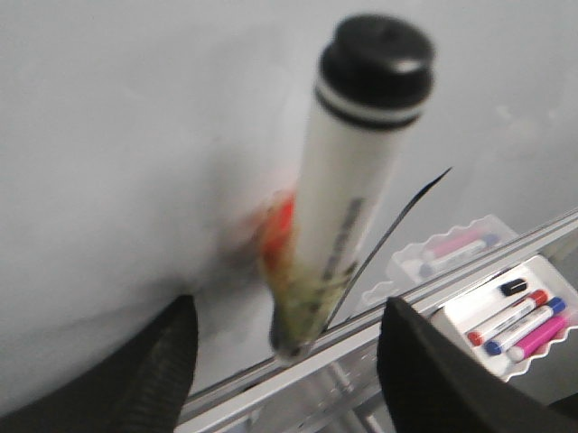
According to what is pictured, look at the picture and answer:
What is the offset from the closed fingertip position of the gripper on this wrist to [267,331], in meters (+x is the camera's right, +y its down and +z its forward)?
(-0.009, 0.022, 0.069)

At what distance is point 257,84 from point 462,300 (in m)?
0.475

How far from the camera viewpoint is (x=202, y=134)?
0.083 m

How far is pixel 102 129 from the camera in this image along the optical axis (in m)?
0.071

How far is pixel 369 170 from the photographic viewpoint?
0.072 metres

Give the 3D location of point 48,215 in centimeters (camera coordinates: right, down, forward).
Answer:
(-4.2, 0.3, 7.8)

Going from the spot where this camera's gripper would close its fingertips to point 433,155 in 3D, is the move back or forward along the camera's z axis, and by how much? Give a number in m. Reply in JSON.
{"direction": "forward", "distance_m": 0.032}

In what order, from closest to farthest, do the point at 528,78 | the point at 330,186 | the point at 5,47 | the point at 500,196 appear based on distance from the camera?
the point at 5,47, the point at 330,186, the point at 528,78, the point at 500,196

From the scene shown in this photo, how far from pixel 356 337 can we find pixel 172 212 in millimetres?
237

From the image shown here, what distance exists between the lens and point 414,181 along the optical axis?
15.7cm

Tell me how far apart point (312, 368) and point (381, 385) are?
0.597 ft

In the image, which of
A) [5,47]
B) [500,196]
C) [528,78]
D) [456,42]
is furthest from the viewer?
[500,196]

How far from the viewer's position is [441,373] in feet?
0.257

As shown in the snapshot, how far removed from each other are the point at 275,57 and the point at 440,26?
1.67 inches

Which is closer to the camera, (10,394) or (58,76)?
(58,76)

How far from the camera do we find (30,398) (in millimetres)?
124

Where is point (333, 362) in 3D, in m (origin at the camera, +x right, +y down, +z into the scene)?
(0.029, 0.107, 0.293)

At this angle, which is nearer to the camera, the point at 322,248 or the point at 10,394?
the point at 322,248

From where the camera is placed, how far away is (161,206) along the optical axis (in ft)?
0.299

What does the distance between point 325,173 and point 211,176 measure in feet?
0.092

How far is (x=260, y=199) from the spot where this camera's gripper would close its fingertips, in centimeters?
3.4

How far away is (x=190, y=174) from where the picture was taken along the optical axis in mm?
89

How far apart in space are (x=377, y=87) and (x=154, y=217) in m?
0.056

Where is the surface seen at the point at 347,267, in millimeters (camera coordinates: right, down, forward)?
(13, 15, 99)

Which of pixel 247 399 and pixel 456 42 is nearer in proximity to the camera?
pixel 456 42

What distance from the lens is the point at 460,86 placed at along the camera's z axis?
12.3 centimetres

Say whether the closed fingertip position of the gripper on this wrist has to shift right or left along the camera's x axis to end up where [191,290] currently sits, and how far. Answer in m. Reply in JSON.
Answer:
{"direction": "left", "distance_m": 0.027}
